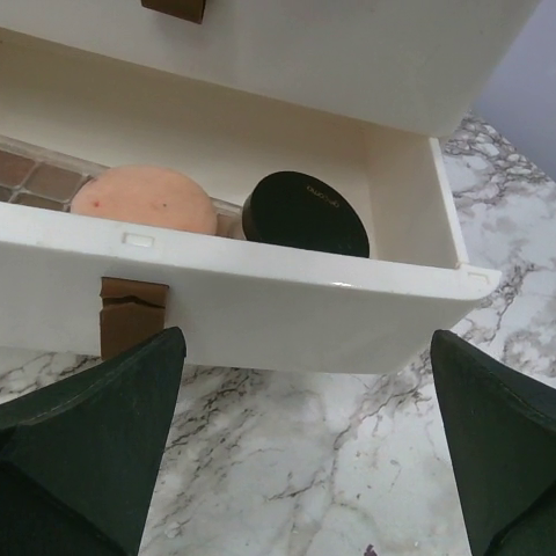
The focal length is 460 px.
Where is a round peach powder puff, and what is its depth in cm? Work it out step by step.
Position in the image: (150, 196)
Opposite edges: (83, 185), (212, 205)
Apparent size = sqrt((212 - 83)^2 + (205 - 185)^2) = 131 px
Actual size: about 5.3 cm
Depth = focal length * actual size / apparent size = 460 * 5.3 / 131 = 18.6 cm
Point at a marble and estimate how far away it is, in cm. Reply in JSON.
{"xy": [283, 463], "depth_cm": 26.0}
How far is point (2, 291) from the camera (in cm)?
14.6
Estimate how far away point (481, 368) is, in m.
0.107
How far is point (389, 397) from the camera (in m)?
0.306
